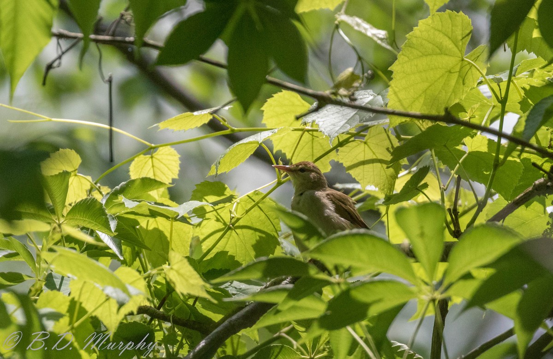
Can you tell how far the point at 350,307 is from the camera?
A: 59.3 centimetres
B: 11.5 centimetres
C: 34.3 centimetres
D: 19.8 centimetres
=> C: 34.3 centimetres
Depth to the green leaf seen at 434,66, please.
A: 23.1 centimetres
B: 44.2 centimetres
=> B: 44.2 centimetres
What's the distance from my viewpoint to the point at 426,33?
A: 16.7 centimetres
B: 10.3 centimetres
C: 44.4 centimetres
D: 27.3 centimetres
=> C: 44.4 centimetres
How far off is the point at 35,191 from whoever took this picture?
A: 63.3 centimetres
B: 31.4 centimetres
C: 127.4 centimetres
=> B: 31.4 centimetres
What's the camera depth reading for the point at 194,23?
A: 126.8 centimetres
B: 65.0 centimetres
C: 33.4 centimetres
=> C: 33.4 centimetres
